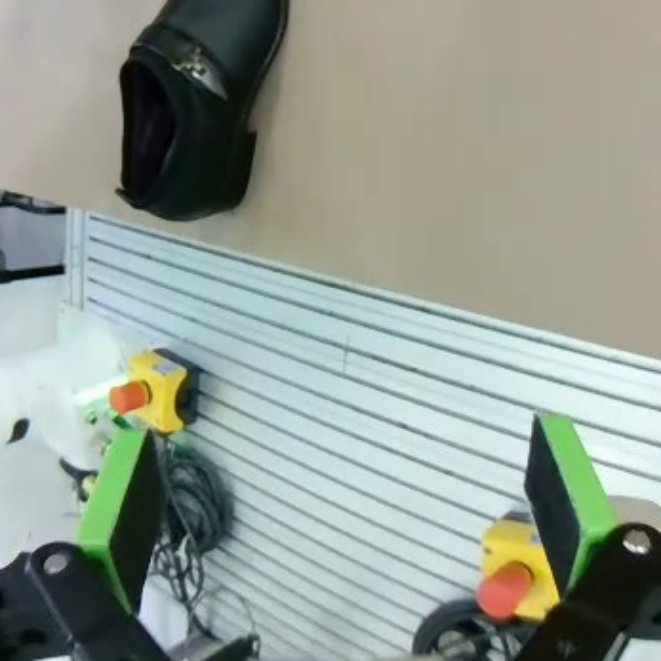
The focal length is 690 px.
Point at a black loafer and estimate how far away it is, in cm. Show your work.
Position in the image: (195, 69)
Edge pixels: (142, 34), (269, 65)
Size in the image = sqrt((269 - 142)^2 + (65 - 34)^2) = 131 px
Real size: about 10.0 cm
Depth = focal length * real size / size in the image = 690 * 10.0 / 131 = 52.7 cm
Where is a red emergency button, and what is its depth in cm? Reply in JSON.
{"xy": [500, 593], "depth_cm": 49.3}
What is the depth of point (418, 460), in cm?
64.8
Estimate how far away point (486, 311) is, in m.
0.441
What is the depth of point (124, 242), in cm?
90.0
